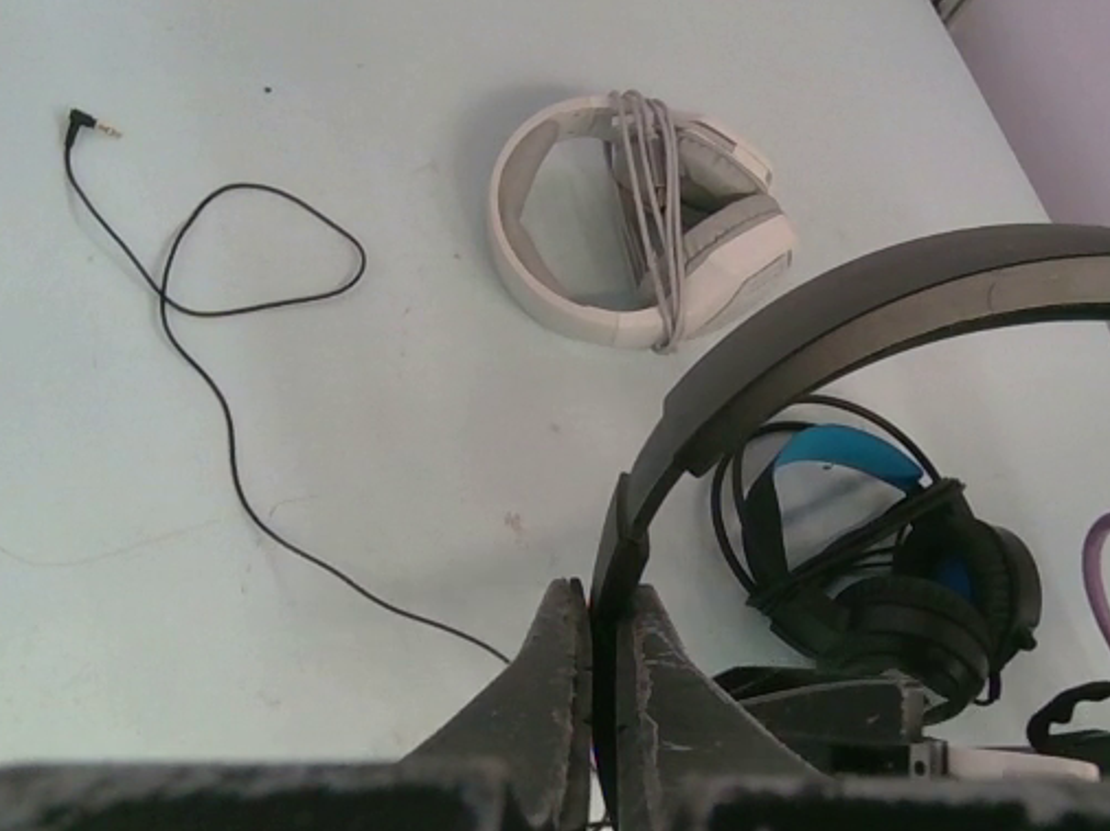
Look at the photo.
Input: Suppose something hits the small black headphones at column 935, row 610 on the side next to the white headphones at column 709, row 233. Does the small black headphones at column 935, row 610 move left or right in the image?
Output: Right.
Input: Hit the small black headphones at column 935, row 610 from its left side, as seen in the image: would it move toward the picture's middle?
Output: No.
